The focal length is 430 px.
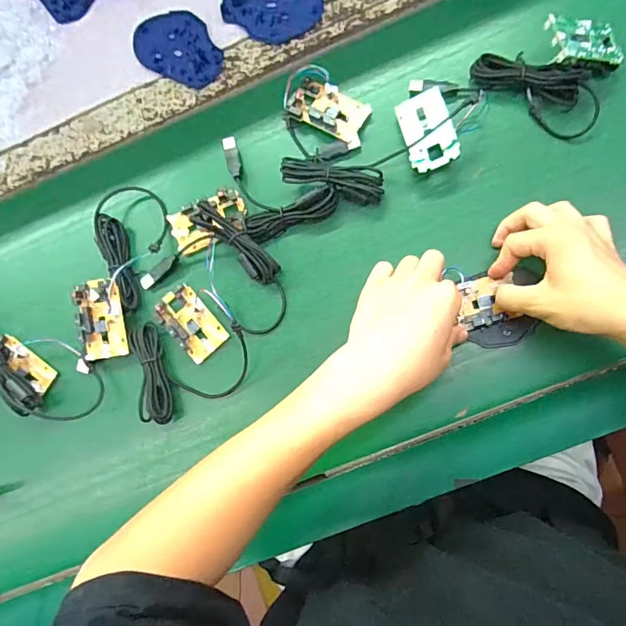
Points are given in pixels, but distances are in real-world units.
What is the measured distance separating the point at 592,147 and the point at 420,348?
0.29 metres

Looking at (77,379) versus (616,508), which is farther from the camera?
(616,508)

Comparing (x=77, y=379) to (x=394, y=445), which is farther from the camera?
(x=77, y=379)

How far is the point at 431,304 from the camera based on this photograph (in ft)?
1.05

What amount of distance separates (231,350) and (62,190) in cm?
26.9

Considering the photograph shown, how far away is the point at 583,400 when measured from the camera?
0.37 meters

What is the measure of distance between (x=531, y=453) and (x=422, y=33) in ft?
1.45

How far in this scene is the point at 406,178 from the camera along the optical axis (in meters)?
0.45

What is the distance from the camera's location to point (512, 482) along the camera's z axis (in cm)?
46.6

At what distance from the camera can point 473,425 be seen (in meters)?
0.39

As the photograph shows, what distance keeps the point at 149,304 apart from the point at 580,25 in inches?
19.66

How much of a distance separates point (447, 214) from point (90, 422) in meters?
0.43

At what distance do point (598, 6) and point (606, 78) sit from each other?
0.08 m

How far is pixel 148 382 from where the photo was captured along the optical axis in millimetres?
454

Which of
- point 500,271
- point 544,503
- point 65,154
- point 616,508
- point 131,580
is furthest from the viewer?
point 616,508

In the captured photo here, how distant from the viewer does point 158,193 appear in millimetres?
511

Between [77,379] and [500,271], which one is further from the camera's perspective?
[77,379]

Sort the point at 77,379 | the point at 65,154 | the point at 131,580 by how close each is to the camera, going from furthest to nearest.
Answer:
1. the point at 65,154
2. the point at 77,379
3. the point at 131,580

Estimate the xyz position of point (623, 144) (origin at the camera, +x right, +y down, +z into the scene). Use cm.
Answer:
(30.1, -16.1, 41.1)

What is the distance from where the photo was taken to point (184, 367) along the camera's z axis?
0.46 metres

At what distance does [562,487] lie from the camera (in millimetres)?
459

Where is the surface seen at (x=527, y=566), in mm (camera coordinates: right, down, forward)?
(154, 182, 275)

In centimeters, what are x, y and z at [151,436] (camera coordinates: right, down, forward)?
(-16.2, 12.8, 45.1)
